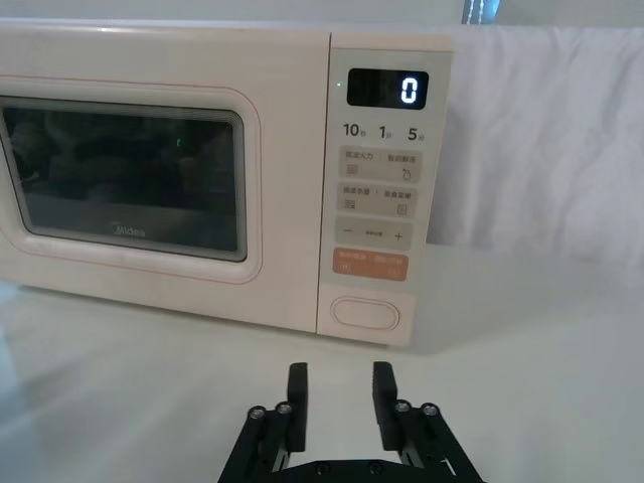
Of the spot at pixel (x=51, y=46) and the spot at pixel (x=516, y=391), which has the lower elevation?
The spot at pixel (x=516, y=391) is lower.

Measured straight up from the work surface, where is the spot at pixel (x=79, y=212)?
Its height is 9.9 centimetres.

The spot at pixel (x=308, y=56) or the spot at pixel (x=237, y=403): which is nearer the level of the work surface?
It's the spot at pixel (x=237, y=403).

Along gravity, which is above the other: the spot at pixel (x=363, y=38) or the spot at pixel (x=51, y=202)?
The spot at pixel (x=363, y=38) is higher.

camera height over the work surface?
It's 23.0 centimetres up.

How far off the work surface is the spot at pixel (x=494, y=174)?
Its height is 9.0 centimetres.

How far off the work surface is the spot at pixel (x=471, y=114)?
It's 17.7 centimetres up.

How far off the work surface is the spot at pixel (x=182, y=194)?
It's 12.6 centimetres up.

